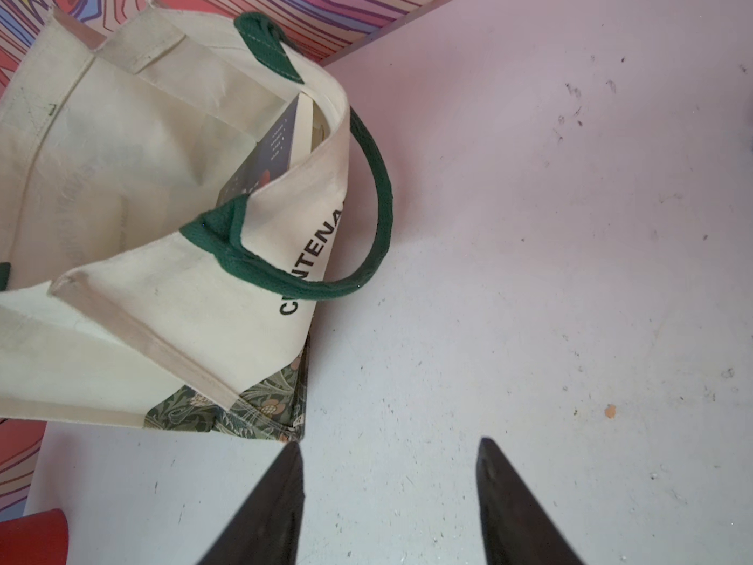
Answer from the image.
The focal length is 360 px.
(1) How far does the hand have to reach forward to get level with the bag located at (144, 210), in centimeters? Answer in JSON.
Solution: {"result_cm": 28.9}
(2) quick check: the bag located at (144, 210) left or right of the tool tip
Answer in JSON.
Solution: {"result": "left"}
